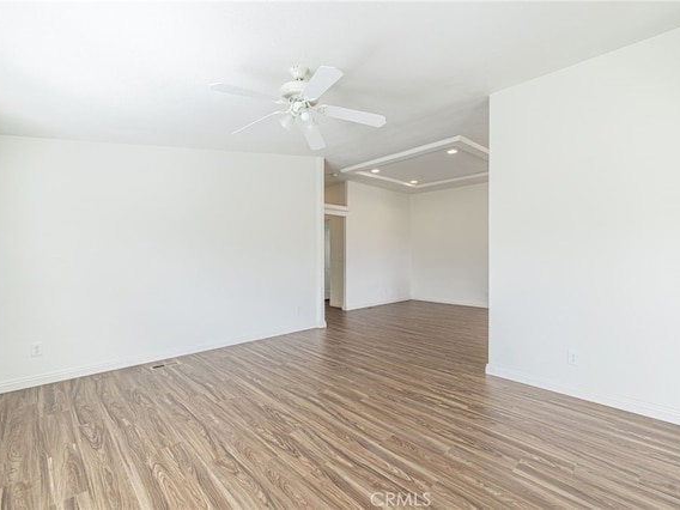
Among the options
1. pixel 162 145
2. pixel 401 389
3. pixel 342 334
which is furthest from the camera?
pixel 342 334

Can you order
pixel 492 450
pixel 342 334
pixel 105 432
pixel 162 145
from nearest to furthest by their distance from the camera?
1. pixel 492 450
2. pixel 105 432
3. pixel 162 145
4. pixel 342 334

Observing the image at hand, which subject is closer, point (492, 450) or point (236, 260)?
point (492, 450)

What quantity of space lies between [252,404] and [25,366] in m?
2.46

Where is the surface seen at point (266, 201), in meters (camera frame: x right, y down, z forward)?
(-1.09, -0.79, 4.88)

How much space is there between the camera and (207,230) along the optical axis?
173 inches

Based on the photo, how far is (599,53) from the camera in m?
2.43

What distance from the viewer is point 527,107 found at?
2904 millimetres

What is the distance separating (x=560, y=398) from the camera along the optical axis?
105 inches

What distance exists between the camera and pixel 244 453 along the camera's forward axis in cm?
211

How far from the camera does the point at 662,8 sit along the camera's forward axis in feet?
6.41

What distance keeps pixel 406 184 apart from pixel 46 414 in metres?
6.63

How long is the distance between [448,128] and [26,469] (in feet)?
15.4

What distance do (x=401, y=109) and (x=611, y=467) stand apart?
10.6ft

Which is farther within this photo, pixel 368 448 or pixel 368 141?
pixel 368 141

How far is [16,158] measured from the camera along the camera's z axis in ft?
10.9

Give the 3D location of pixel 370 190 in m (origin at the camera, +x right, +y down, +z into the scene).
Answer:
(0.70, -1.45, 7.38)

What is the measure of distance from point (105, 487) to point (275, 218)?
3654 mm

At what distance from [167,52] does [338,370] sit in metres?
3.09

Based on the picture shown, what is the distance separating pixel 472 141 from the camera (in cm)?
440

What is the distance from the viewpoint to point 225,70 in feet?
8.09

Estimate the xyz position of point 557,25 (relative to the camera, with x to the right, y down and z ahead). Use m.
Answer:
(1.40, -1.48, 2.07)

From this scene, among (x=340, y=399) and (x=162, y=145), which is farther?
(x=162, y=145)
